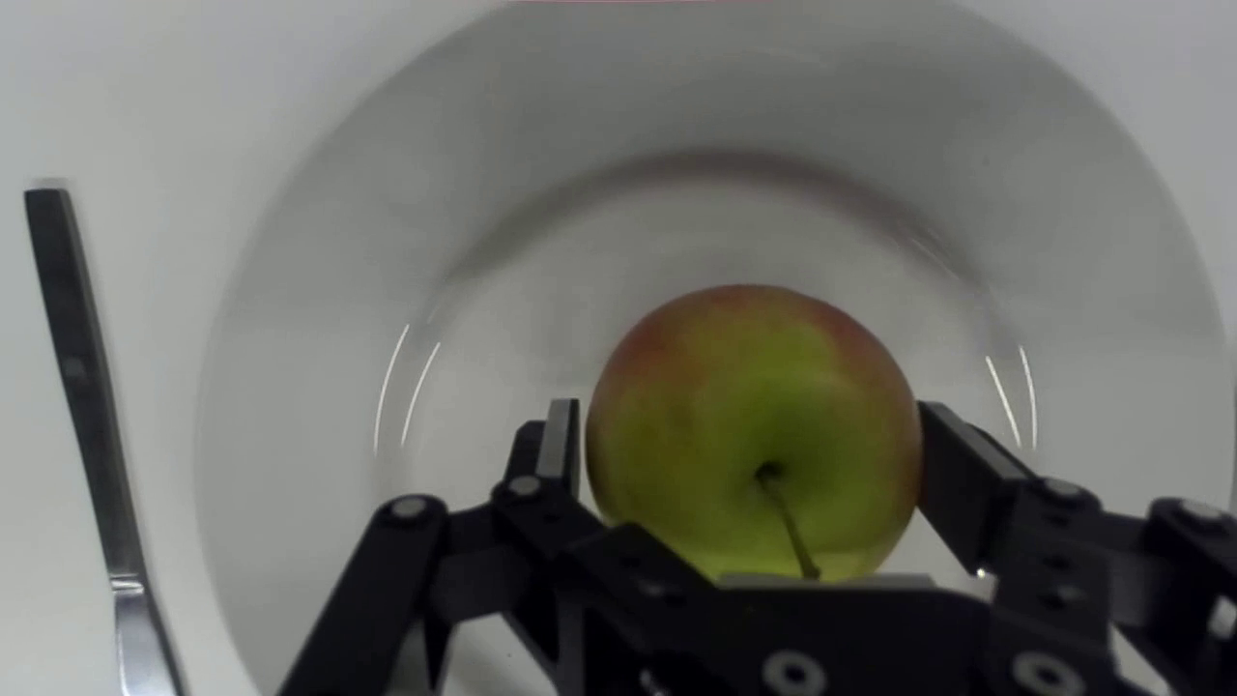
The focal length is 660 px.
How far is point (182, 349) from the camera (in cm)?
18.3
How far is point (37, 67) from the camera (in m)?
0.170
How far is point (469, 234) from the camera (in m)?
0.166
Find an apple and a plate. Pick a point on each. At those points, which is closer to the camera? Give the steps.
Apple: pixel (749, 417), depth ≈ 12.5 cm
Plate: pixel (291, 387), depth ≈ 16.6 cm
Comparison: 12.5 < 16.6
Answer: apple
